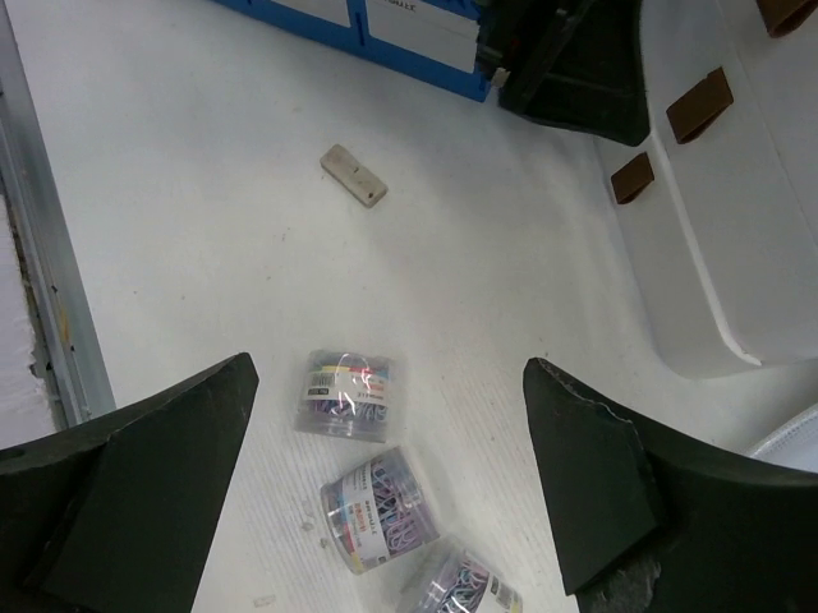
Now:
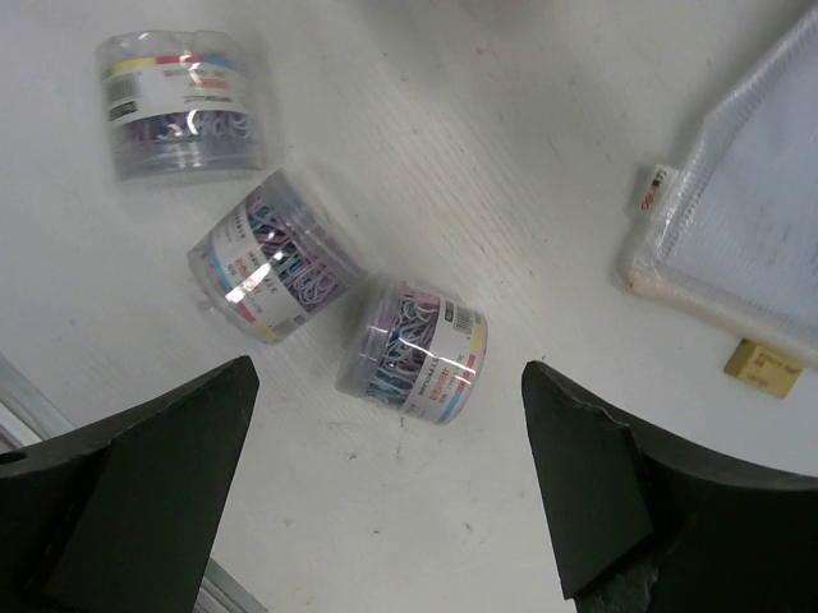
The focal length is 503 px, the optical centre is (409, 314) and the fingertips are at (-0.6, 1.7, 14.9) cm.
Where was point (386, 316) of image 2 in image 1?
[448, 576]
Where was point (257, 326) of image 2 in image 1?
[353, 556]
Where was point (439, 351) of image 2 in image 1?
out of view
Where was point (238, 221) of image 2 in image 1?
[363, 476]
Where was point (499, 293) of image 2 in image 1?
[535, 580]
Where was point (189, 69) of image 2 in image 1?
[366, 378]
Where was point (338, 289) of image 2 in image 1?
[415, 543]
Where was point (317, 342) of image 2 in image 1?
[382, 583]
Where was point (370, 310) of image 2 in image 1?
[431, 569]
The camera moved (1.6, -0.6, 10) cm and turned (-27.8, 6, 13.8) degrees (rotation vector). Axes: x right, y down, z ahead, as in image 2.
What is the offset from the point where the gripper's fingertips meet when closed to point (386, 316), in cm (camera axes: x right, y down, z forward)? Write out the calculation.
Match in image 1: (448, 576)
Lens distortion: small
Without the rotation = (448, 576) rotated by (27.8, -6, -13.8) degrees = (420, 304)
Parallax in x = 420 - 386 = 34 px
Pixels from centre = 420 - 409 = 11 px
Depth = (focal length · move right - pixels from centre · move ahead) / parallax = (503 · 1.6 - 11 · 10) / 34 = (804.8 - 110) / 34 = 694.8 / 34 = 20.4 cm
Right of the camera = (x - centre x) · depth / focal length = (386 - 409) · 20.4 / 503 = -0.9 cm
Down from the camera = (y - centre y) · depth / focal length = (316 - 314) · 20.4 / 503 = 0.1 cm
From the fingertips = (right, down, depth) - fingertips = (-0.9, 0.1, 20.4) - (-0.6, 1.7, 14.9) = (-0.3, -1.6, 5.5) cm
Would closing now pinch that exact spot? no
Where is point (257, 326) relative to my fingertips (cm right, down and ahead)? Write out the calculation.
Match in image 1: (353, 556)
Lens distortion: small
Without the rotation = (353, 556) rotated by (27.8, -6, -13.8) degrees = (333, 310)
Parallax in x = 333 - 257 = 76 px
Pixels from centre = 333 - 409 = -76 px
Depth = (focal length · move right - pixels from centre · move ahead) / parallax = (503 · 1.6 - (-76) · 10) / 76 = (804.8 - (-760)) / 76 = 1564.8 / 76 = 20.6 cm
Right of the camera = (x - centre x) · depth / focal length = (257 - 409) · 20.6 / 503 = -6.2 cm
Down from the camera = (y - centre y) · depth / focal length = (326 - 314) · 20.6 / 503 = 0.5 cm
From the fingertips = (right, down, depth) - fingertips = (-6.2, 0.5, 20.6) - (-0.6, 1.7, 14.9) = (-5.6, -1.2, 5.7) cm
Would closing now pinch that exact spot? no
